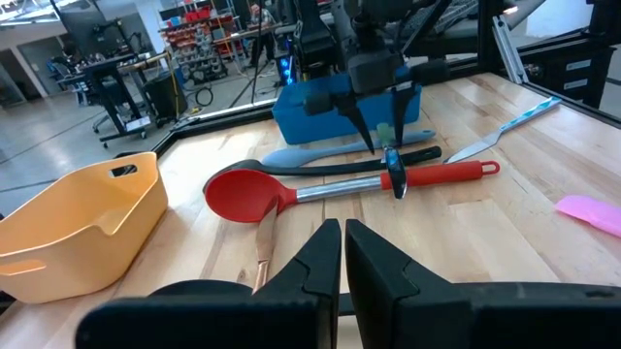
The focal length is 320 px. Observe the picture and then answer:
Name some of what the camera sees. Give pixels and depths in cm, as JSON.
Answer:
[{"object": "red spoon", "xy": [321, 190], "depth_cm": 38.9}]

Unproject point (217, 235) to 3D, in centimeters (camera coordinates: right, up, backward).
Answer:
(-11.5, -7.0, -37.8)

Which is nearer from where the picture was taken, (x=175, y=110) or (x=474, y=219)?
(x=474, y=219)

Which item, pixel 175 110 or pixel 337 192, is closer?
pixel 337 192

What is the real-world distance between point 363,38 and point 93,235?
36.5 centimetres

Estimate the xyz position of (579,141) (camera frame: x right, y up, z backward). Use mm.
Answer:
(321, 43, -374)

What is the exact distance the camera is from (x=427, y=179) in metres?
0.359

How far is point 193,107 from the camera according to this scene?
467.8 centimetres

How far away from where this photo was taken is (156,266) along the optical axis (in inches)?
13.88

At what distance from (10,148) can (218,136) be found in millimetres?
6014

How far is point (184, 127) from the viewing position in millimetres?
773

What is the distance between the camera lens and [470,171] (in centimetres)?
35.0

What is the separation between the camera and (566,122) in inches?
16.42

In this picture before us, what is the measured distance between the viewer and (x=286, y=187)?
1.318 feet

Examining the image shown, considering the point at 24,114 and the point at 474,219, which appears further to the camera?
the point at 24,114

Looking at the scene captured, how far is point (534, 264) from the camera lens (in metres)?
0.243

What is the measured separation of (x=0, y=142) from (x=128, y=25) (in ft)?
10.684

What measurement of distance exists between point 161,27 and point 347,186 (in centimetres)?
502.1
